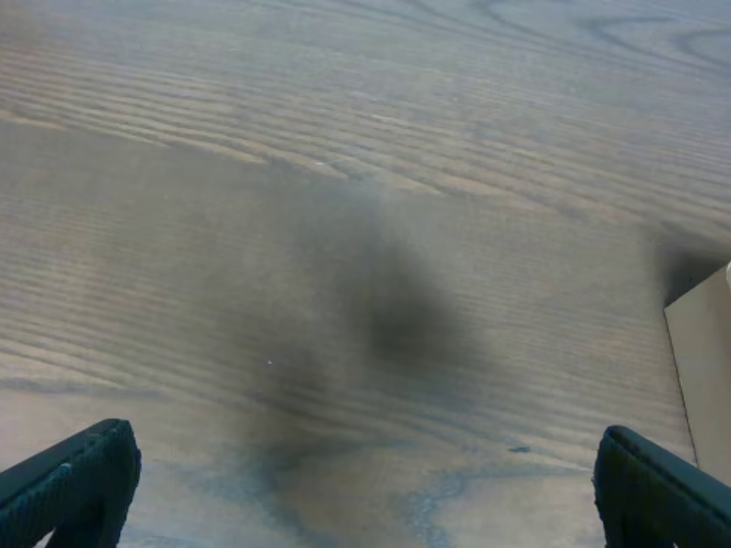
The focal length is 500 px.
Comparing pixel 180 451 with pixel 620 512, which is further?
pixel 180 451

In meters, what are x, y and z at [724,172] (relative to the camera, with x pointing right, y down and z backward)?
(0.297, -0.084, -0.407)

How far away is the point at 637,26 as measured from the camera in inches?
19.60

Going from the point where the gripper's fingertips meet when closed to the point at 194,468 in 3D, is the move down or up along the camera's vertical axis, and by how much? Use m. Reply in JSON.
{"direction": "down", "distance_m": 0.072}

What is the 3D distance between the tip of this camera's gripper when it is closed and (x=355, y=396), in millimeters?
202

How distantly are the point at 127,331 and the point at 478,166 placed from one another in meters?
0.278

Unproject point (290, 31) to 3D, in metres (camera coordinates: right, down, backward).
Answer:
(-0.069, -0.224, -0.454)

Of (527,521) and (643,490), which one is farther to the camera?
(527,521)

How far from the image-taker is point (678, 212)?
0.382m

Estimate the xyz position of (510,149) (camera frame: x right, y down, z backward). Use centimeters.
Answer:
(11.8, -10.1, -40.1)

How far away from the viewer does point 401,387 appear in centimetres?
29.8

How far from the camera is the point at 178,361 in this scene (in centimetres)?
29.6

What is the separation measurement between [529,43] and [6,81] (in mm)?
460

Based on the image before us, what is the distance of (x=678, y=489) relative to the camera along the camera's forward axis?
0.233 ft

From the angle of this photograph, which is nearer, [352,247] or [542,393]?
[542,393]

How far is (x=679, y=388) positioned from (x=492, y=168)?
0.201 metres

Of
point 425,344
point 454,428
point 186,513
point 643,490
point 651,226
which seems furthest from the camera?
point 651,226

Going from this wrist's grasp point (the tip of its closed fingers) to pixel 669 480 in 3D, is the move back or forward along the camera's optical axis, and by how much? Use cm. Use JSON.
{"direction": "back", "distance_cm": 2.2}

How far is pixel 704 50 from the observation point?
0.486m

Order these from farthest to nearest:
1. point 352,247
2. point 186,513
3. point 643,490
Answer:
point 352,247
point 186,513
point 643,490

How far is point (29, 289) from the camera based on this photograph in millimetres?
311

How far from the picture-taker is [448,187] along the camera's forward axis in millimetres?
377

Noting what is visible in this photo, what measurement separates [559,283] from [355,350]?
0.150 m

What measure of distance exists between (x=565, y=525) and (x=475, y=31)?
42.4 centimetres

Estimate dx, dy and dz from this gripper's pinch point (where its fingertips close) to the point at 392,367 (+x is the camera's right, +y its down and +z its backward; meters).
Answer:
(0.018, 0.024, -0.209)

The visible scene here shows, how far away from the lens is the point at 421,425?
288 millimetres

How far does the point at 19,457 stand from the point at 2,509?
0.836 feet
